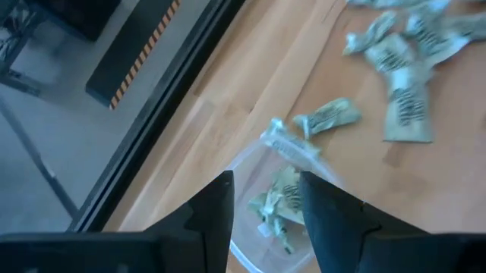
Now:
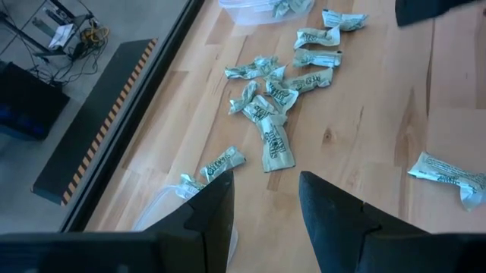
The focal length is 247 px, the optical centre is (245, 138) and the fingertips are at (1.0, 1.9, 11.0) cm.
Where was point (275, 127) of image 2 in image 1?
[416, 85]
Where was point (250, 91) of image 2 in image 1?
[382, 26]
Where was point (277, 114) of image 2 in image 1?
[420, 67]
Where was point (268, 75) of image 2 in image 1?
[415, 7]
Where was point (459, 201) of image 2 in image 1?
out of view
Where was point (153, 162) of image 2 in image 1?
[231, 95]
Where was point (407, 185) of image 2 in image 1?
out of view
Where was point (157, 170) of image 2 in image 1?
[236, 105]
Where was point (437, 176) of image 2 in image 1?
out of view
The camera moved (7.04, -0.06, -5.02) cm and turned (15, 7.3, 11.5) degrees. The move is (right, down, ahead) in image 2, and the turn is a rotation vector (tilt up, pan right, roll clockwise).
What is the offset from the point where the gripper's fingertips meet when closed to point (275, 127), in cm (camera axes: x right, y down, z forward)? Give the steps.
Match in image 1: (416, 85)
Lens distortion: small
Corrected for the turn = (416, 85) rotated by (-15, -7.3, -11.5) degrees = (362, 125)
Shift in x = 362 - 275 = 87 px
Pixels from centre = 362 - 245 = 117 px
Depth = (focal length · move right - pixels from centre · move ahead) / shift = (247 · 7.04 - 117 · (-5.02)) / 87 = (1738.88 - (-587.34)) / 87 = 2326.22 / 87 = 26.7 cm
Right of the camera = (x - centre x) · depth / focal length = (275 - 245) · 26.7 / 247 = 3.2 cm
Down from the camera = (y - centre y) · depth / focal length = (127 - 138) · 26.7 / 247 = -1.2 cm
From the fingertips = (right, down, depth) - fingertips = (3.2, -1.2, 26.7) - (1.0, 1.9, 11.0) = (2.2, -3.1, 15.7) cm
Between the fingers? no
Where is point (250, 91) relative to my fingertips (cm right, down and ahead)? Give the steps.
Match in image 1: (382, 26)
Lens distortion: small
Corrected for the turn = (382, 26) rotated by (-15, -7.3, -11.5) degrees = (319, 82)
Shift in x = 319 - 250 = 69 px
Pixels from centre = 319 - 245 = 74 px
Depth = (focal length · move right - pixels from centre · move ahead) / shift = (247 · 7.04 - 74 · (-5.02)) / 69 = (1738.88 - (-371.48)) / 69 = 2110.36 / 69 = 30.6 cm
Right of the camera = (x - centre x) · depth / focal length = (250 - 245) · 30.6 / 247 = 0.6 cm
Down from the camera = (y - centre y) · depth / focal length = (91 - 138) · 30.6 / 247 = -5.8 cm
From the fingertips = (right, down, depth) - fingertips = (0.6, -5.8, 30.6) - (1.0, 1.9, 11.0) = (-0.4, -7.7, 19.6) cm
Between the fingers? no
